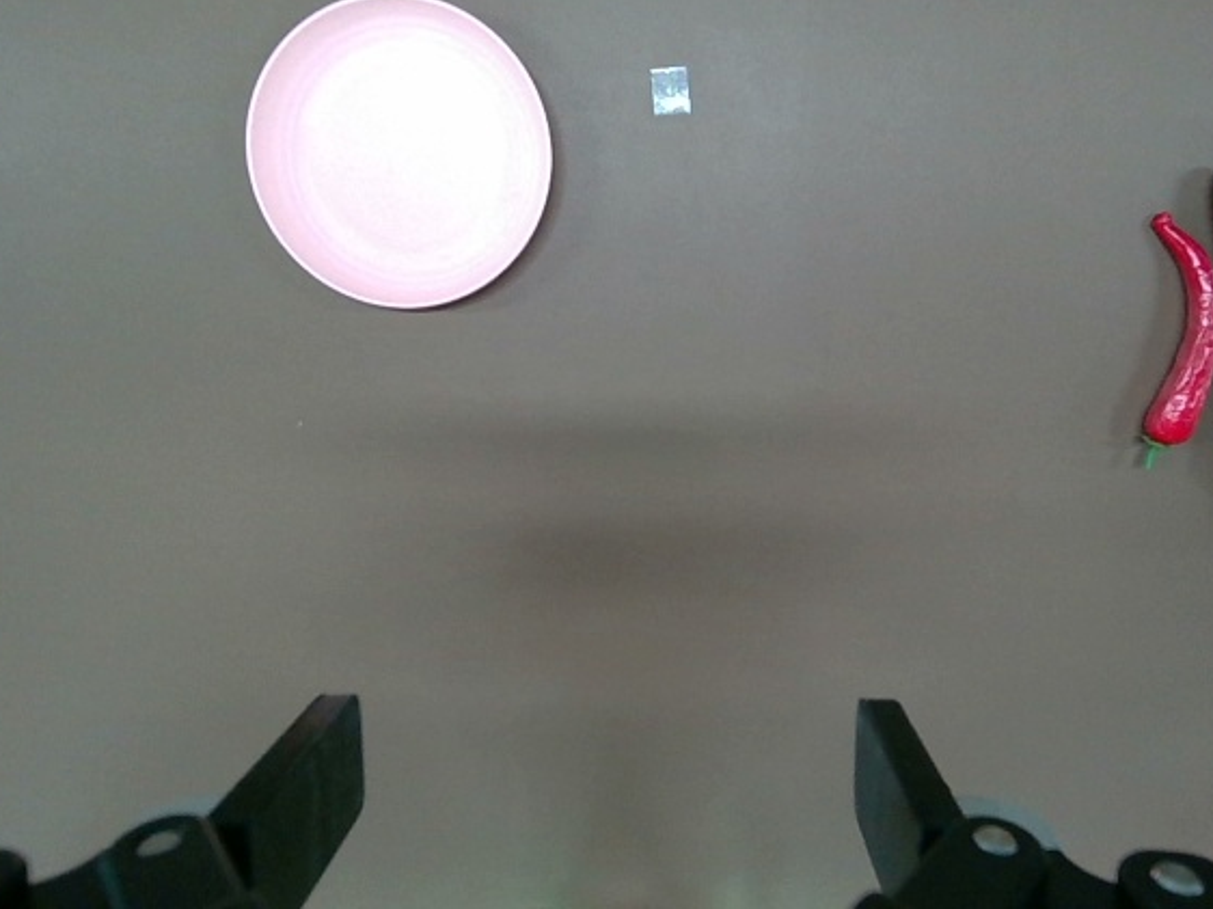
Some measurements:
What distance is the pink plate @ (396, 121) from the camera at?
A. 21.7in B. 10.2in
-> A.
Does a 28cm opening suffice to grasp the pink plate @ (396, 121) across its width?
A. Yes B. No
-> A.
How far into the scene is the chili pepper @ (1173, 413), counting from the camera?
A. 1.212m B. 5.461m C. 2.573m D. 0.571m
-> D.
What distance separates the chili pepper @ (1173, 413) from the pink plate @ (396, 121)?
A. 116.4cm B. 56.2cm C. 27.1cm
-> B.
